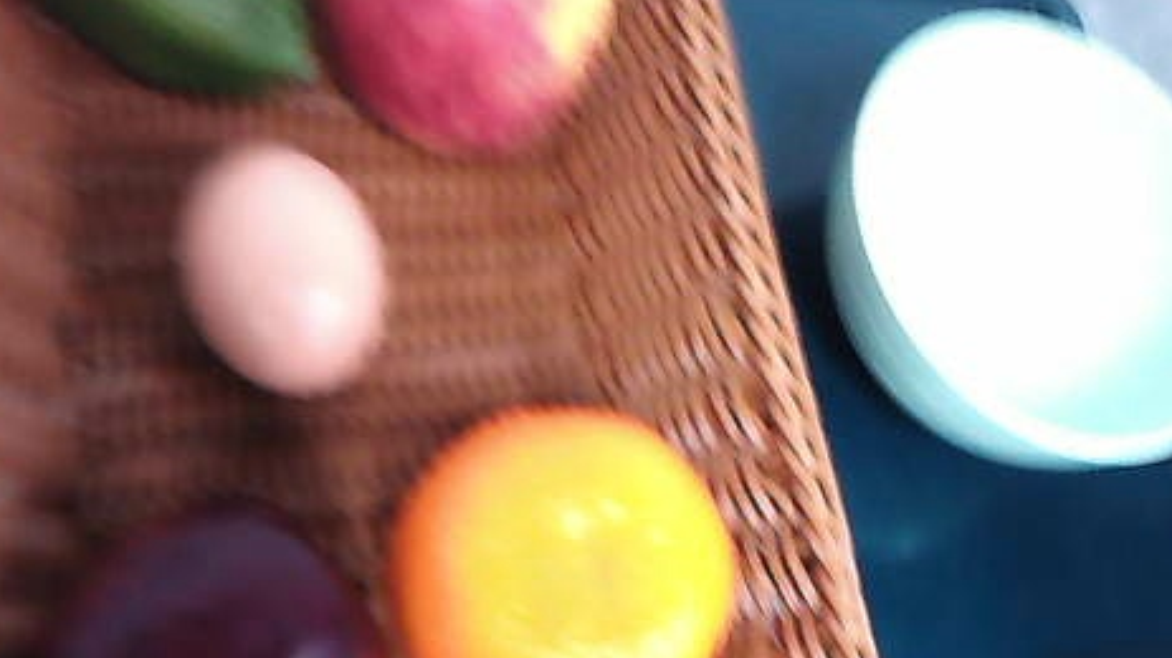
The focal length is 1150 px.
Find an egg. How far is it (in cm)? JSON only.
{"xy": [284, 272], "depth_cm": 25.7}
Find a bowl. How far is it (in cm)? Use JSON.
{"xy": [1044, 256], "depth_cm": 39.2}
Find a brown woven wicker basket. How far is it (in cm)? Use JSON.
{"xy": [36, 398], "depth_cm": 25.5}
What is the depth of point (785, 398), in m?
0.277
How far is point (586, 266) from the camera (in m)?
0.323
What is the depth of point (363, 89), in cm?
29.1
